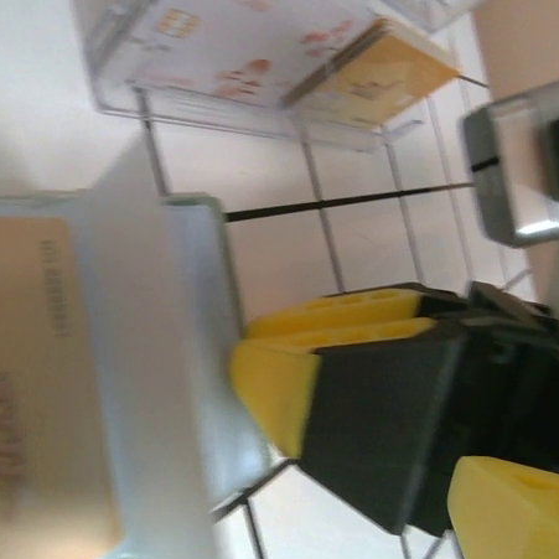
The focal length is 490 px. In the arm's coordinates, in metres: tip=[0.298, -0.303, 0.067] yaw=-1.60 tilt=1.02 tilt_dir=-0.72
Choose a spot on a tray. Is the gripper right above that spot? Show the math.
Tray: at (120, 74)
Going straight down, the gripper lands at: (88, 465)
Gap right in the image ≈ 0.002 m
Gap up in the image ≈ 0.118 m
Image right, in the arm's axes = (cos(yaw), sin(yaw)) = (cos(-1.60), sin(-1.60)) = (-0.029, -1.000)
Image up, in the arm's axes = (-sin(yaw), cos(yaw)) = (1.000, -0.029)
Move = gap right × image right + gap up × image up = 0.002 × (-0.029, -1.000) + 0.118 × (1.000, -0.029) = (0.118, -0.005) m
Target = tip + move = (0.298, -0.303) + (0.118, -0.005) = (0.416, -0.308) m
Length of the move = √(0.118² + (-0.005)²) = 0.118 m
Lined up (within 0.02 m)? 0.118 ≥ 0.02, so no
